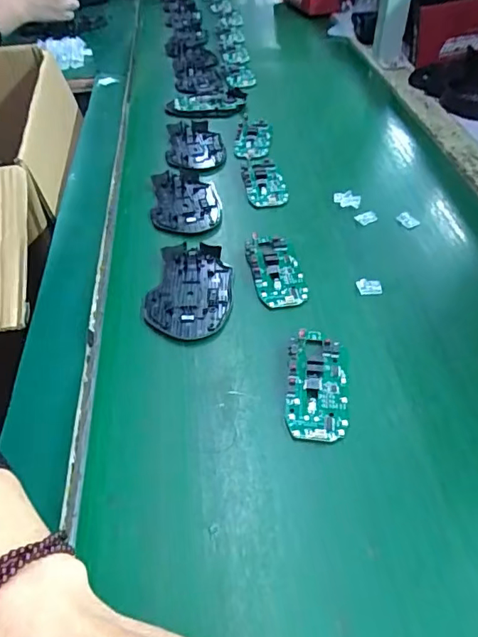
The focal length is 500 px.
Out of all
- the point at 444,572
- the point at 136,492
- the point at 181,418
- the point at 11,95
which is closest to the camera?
the point at 444,572

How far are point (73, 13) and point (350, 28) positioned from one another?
43.7cm

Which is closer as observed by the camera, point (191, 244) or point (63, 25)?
point (191, 244)

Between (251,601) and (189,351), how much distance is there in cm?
18.6

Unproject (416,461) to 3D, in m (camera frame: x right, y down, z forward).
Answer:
(0.118, 0.095, 0.332)

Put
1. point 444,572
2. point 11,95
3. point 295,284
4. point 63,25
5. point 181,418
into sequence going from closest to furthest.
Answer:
point 444,572, point 181,418, point 295,284, point 11,95, point 63,25

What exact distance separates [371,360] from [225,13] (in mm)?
697

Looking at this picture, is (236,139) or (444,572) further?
(236,139)

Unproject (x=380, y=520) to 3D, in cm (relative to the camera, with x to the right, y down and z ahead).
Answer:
(8.7, 12.4, 30.6)

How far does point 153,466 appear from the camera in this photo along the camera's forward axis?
33.3cm

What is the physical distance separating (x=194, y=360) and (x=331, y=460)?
131 millimetres

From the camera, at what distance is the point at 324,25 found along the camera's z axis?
2.937 ft

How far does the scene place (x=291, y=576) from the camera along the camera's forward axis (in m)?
0.285

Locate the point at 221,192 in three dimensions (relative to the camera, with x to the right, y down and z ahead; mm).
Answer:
(-19, -140, 553)

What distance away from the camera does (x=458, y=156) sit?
0.592m

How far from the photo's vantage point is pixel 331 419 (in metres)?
0.353

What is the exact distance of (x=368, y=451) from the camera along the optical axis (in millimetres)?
339

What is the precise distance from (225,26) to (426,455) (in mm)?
744

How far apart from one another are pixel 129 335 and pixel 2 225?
14.6 centimetres

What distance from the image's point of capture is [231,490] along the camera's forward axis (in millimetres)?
320

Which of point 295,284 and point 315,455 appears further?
point 295,284

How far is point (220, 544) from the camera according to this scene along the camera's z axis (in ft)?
0.980

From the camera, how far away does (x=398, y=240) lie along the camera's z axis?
499 mm
